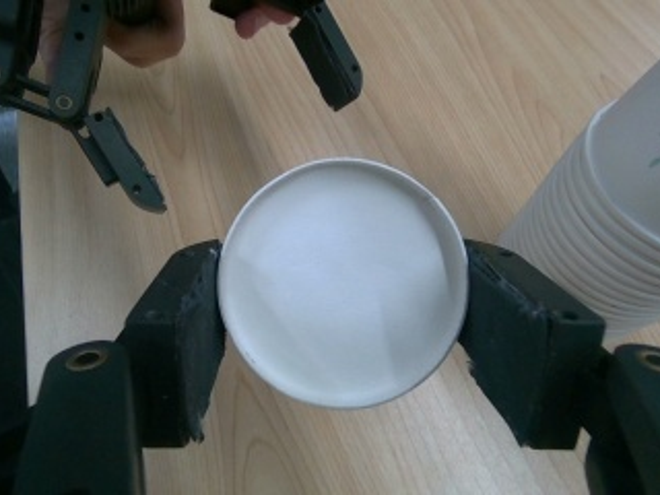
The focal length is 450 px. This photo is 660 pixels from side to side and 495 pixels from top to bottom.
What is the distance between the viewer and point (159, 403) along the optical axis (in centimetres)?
7.0

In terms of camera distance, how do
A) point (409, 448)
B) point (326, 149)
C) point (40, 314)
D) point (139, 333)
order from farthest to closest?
point (326, 149), point (40, 314), point (409, 448), point (139, 333)

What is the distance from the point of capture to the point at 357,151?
28.0 cm

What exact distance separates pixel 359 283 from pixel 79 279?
0.200 meters

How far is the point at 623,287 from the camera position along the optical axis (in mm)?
166

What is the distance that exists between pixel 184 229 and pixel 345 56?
5.10 inches

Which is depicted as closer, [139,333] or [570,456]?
[139,333]

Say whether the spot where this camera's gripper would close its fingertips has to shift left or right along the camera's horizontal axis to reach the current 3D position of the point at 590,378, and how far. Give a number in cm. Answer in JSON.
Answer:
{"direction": "right", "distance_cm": 3.9}

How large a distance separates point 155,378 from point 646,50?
1.295 feet

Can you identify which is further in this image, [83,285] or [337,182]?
[83,285]

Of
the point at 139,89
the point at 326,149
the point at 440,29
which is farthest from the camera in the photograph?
the point at 440,29

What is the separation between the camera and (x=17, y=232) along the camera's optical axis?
1.127ft

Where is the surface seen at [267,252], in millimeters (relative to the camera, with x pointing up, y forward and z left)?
(-1, 94, 13)

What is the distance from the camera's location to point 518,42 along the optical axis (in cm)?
33.1

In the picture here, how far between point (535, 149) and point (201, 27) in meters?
0.252

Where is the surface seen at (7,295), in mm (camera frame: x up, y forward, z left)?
(-34, 298, 226)

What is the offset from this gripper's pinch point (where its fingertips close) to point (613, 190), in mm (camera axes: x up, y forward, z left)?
(24, 34, -88)

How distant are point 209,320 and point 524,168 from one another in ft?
0.806

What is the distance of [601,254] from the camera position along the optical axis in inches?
6.30

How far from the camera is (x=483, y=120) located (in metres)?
0.295

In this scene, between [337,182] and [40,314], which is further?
[40,314]

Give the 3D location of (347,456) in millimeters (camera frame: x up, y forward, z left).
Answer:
(-93, 200, -7)

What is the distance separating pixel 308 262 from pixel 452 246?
30 millimetres

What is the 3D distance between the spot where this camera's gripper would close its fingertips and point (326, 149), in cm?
18.0

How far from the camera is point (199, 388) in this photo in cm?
7.8

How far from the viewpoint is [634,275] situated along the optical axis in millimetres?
158

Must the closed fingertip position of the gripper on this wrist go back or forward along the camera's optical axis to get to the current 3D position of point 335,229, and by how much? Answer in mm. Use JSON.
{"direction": "back", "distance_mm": 18}
